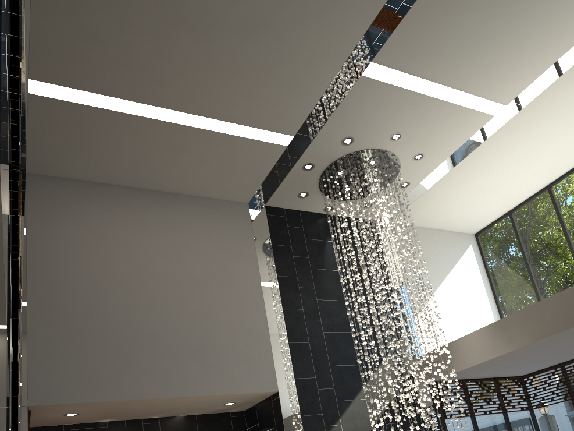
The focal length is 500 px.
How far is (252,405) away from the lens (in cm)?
747

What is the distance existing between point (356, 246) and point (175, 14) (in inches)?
167

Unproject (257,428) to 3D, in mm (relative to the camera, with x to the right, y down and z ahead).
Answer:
(-464, 3253, 7277)

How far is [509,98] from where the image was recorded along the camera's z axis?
24.2 ft

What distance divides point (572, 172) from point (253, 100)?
604 cm

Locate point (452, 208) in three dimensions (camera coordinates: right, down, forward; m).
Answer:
(3.11, -0.11, 9.72)

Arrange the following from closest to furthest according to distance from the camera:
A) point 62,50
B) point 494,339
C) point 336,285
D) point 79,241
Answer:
point 62,50 < point 79,241 < point 494,339 < point 336,285

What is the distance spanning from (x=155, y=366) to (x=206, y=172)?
2890 millimetres

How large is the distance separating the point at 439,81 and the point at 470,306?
15.2 feet

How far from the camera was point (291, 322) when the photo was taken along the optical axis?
7557mm

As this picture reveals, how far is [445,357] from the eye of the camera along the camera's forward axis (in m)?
7.98

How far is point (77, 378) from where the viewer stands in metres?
5.73

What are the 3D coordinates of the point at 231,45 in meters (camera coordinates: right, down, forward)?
(-0.59, -1.73, 5.88)

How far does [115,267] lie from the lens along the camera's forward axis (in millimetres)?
6760

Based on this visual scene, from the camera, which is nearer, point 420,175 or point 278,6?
point 278,6

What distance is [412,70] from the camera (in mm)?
6618

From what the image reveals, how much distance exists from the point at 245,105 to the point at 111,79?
5.10ft

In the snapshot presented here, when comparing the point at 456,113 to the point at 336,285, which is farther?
the point at 336,285

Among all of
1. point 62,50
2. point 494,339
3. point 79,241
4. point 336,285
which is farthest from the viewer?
point 336,285

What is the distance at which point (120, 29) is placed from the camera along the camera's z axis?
549 cm

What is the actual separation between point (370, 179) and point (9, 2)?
4.90 m

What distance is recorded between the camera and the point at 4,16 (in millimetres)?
5178
